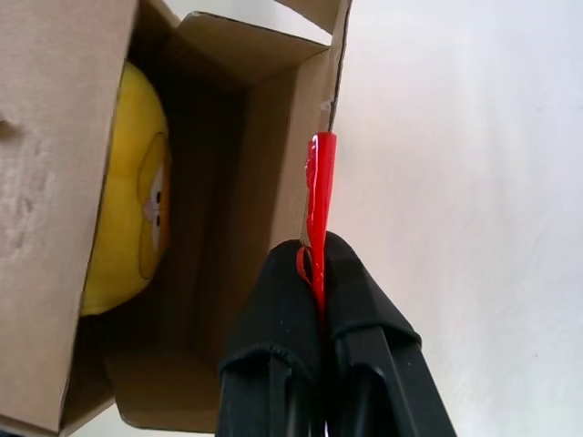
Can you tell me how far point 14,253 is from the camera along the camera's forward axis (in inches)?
3.34

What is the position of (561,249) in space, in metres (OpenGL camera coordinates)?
(0.147, -0.019, -0.185)

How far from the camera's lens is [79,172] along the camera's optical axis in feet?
0.288

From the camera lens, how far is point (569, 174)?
186 mm

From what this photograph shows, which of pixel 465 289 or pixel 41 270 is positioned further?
pixel 465 289

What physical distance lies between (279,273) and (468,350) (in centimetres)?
16.9

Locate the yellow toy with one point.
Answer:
(127, 191)

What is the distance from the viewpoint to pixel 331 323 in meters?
0.062

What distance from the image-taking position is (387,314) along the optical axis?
6.2cm

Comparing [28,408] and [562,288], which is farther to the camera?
[562,288]

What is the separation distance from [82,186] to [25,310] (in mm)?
33

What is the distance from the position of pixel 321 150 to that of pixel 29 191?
0.071m

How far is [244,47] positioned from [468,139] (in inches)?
5.37

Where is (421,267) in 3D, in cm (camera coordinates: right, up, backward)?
(7.6, -2.9, -19.6)

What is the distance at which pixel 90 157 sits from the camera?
0.289 feet

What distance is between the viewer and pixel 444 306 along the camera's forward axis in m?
0.192

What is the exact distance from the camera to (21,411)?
8.4 cm

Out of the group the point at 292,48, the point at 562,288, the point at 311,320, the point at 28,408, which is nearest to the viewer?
the point at 311,320
